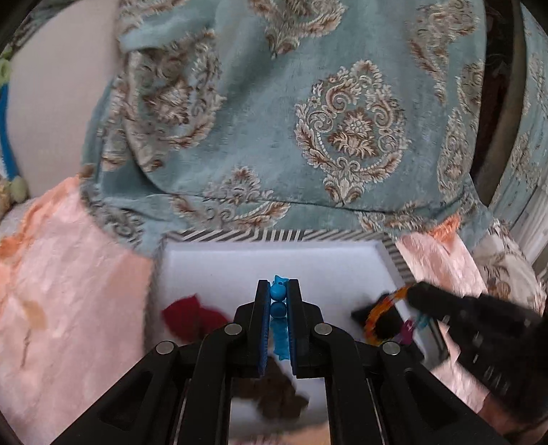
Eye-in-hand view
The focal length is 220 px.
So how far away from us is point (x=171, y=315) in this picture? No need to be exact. The camera is 192 millimeters from point (x=171, y=315).
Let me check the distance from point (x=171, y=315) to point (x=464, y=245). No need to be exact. They're about 576 millimeters apart.
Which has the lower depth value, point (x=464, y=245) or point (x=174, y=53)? That would be point (x=174, y=53).
